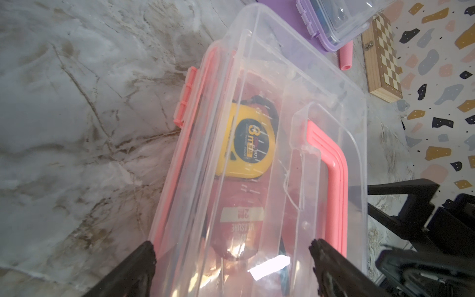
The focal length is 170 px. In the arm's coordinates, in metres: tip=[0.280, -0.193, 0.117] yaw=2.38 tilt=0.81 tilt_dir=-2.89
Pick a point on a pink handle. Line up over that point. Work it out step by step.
Pink handle: at (334, 158)
Going straight down, the gripper lands at: (188, 220)
Error right in the image ≈ 0.076 m
Error up in the image ≈ 0.053 m
Image right, in the arm's axes = (cos(yaw), sin(yaw)) = (cos(2.38), sin(2.38)) = (-0.724, 0.690)
Image up, in the arm's axes = (-sin(yaw), cos(yaw)) = (-0.690, -0.724)
Move = error right · image right + error up · image up = 0.076 · (-0.724, 0.690) + 0.053 · (-0.690, -0.724) = (-0.092, 0.014) m
New position = tip + move = (0.280, -0.193) + (-0.092, 0.014) = (0.188, -0.179) m
Length of the move = √((-0.092)² + 0.014²) = 0.093 m
Lined up already (within 0.02 m)? 0.093 ≥ 0.02, so no
